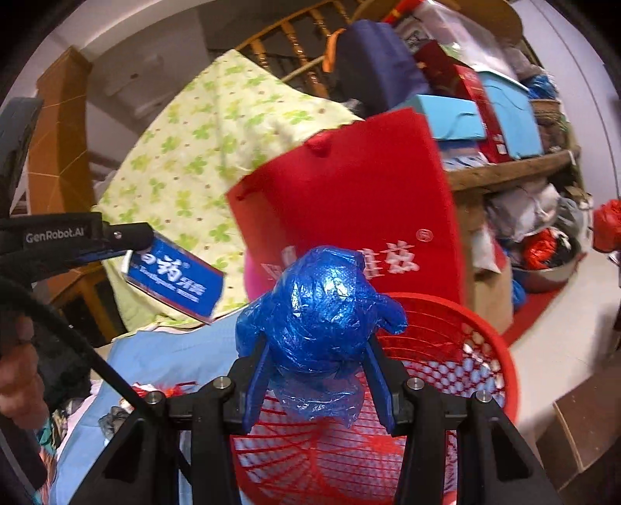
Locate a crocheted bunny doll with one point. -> This photo doesn't show any crocheted bunny doll.
